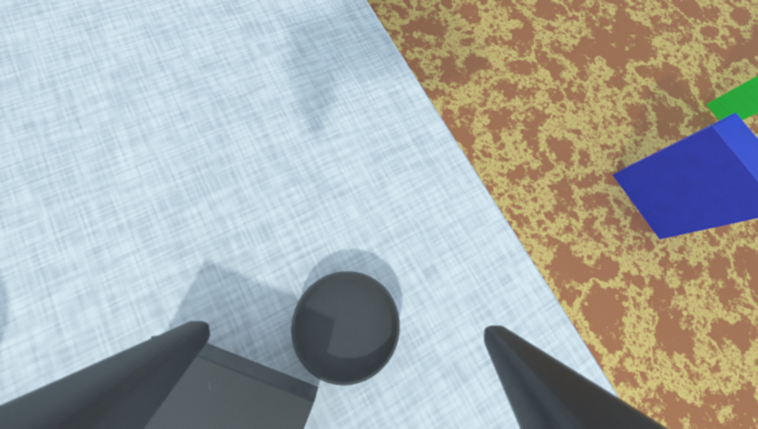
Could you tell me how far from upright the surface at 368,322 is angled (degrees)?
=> 90 deg
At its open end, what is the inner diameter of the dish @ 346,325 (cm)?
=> 5 centimeters
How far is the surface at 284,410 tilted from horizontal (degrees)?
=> 0 deg
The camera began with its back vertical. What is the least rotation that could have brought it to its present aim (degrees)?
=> 73 deg
